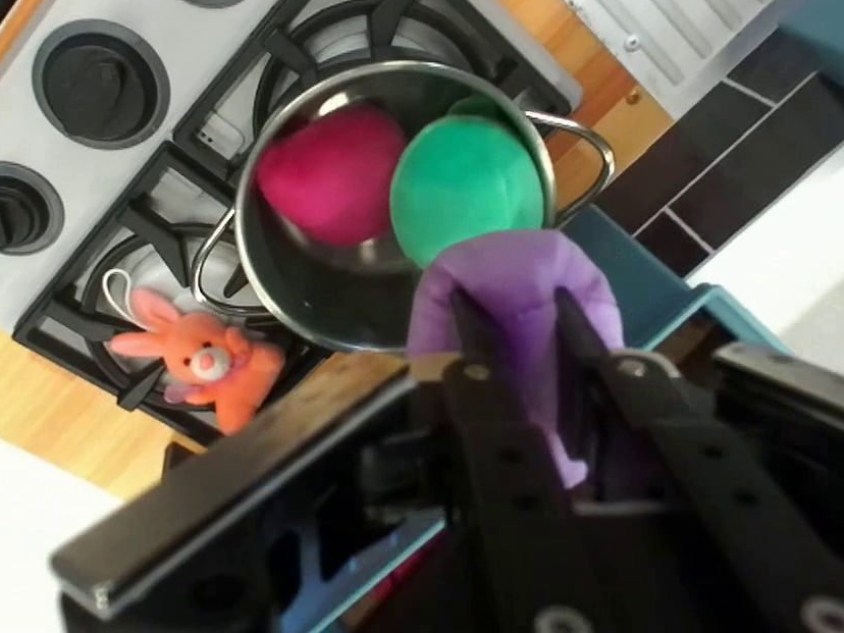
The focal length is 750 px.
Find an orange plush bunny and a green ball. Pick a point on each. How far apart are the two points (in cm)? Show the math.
Orange plush bunny: pixel (224, 369), depth ≈ 35.9 cm
Green ball: pixel (465, 188), depth ≈ 26.6 cm
Difference across the image ≈ 13.3 cm
Depth difference = 35.9 - 26.6 = 9.3 cm
Straight-line distance = √(difference across the image² + depth difference²) = √(13.3² + 9.3²) = 16.2 cm
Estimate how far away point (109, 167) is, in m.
0.34
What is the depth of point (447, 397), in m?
0.12
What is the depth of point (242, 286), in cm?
36.2
